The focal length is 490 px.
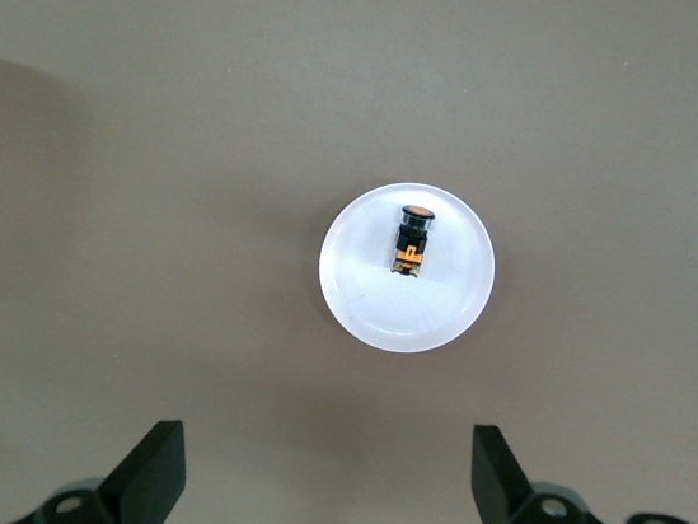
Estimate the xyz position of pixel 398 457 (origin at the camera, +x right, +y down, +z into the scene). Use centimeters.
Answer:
(5.9, 23.0, 57.8)

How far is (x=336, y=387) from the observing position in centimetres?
56.3

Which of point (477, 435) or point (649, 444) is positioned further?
point (649, 444)

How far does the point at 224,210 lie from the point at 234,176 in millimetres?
38

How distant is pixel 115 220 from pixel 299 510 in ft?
1.313

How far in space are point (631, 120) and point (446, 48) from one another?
200mm

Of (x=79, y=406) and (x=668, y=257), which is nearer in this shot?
(x=668, y=257)

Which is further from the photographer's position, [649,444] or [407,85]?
[649,444]

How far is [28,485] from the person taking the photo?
60.8 cm

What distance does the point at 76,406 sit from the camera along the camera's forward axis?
58.1 centimetres

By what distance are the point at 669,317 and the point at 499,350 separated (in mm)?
189

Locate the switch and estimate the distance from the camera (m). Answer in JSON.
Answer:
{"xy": [411, 241], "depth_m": 0.495}

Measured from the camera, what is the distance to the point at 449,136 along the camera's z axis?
498mm

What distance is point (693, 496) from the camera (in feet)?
1.873

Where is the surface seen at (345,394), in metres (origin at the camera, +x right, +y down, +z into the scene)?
(-0.004, 0.152, 0.564)

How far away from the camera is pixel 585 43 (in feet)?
1.543

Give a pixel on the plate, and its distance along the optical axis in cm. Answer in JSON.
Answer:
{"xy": [382, 313], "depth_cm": 54.5}

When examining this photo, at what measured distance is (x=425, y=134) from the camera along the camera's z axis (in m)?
0.498

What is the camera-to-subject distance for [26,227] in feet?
1.768
